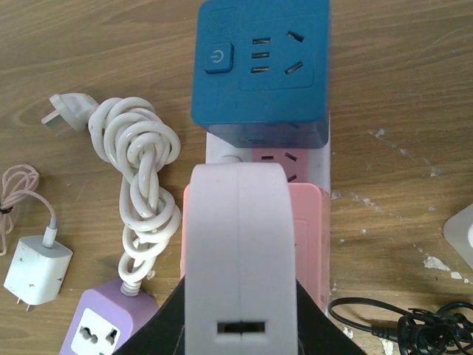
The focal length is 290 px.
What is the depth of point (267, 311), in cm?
5.6
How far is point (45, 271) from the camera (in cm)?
23.2
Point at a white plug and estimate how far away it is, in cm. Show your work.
Pixel: (75, 107)
Endpoints: (69, 125), (71, 93)
Size in the image = sqrt((71 - 69)^2 + (125 - 93)^2) = 32 px
Actual size ≈ 2.7 cm
Distance = focal length * actual size / size in the image = 290 * 2.7 / 32 = 24.5 cm
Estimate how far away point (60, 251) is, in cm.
24.7
